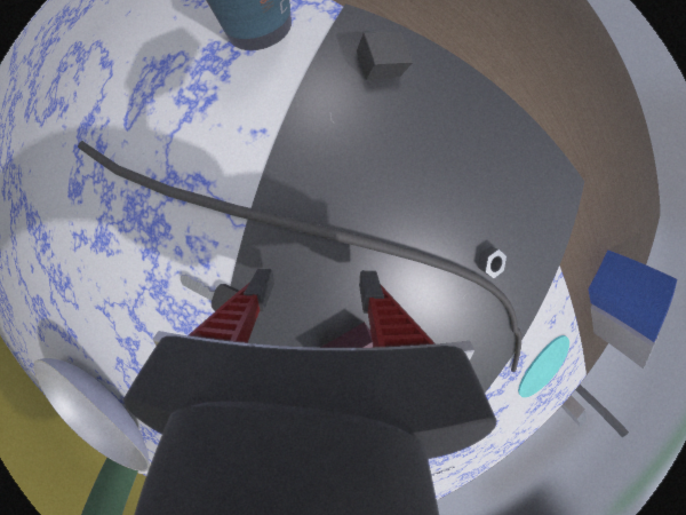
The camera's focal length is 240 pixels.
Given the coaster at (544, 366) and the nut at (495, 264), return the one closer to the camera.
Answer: nut
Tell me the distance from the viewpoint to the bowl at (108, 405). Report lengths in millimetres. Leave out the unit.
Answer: 125
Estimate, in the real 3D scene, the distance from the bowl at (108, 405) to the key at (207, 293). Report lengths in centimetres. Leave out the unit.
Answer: 18.8
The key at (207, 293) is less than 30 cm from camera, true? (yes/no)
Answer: yes
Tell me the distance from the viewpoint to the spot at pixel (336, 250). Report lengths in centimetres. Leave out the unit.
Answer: 14.7
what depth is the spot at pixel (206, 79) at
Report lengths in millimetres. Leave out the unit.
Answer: 106
